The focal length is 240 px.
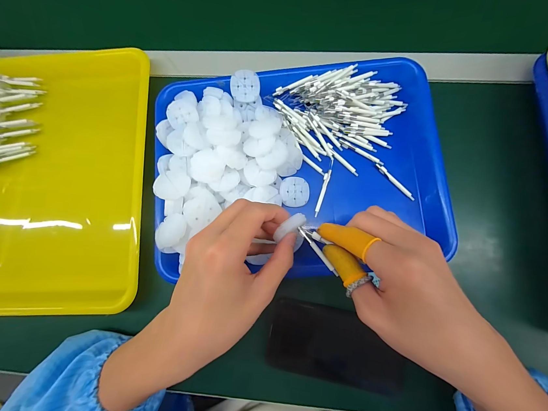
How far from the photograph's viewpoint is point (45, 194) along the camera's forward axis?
36.3 centimetres

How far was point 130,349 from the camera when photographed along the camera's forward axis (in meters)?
0.211

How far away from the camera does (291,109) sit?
0.300 m

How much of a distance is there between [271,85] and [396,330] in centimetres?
28.5

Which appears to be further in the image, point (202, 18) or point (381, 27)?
point (381, 27)

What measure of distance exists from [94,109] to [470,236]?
23.15 inches

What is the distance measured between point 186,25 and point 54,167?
48.5 cm

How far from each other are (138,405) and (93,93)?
44.2 cm

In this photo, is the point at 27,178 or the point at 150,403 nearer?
the point at 150,403

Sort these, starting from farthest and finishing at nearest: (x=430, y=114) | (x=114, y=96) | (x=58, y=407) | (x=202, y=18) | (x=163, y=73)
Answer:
(x=202, y=18)
(x=114, y=96)
(x=163, y=73)
(x=430, y=114)
(x=58, y=407)

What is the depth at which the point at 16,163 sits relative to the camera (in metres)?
0.328

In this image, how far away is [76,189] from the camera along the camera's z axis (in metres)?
0.417

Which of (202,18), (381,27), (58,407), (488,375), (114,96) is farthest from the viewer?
(381,27)

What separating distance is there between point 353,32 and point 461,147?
61.4 centimetres

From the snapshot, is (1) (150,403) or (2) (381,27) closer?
(1) (150,403)

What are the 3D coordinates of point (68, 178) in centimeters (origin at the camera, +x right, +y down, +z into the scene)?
(-34.1, -4.4, 39.7)

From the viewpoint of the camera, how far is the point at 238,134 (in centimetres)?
26.1

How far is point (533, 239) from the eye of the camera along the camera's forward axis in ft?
0.944

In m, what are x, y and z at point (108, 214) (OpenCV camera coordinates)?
(-0.339, 0.019, 0.491)

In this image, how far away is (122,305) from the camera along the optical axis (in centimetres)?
26.3

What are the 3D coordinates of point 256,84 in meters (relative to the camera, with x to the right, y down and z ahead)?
(-0.021, -0.146, 0.290)

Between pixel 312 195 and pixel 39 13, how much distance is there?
0.795m

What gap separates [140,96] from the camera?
0.986ft
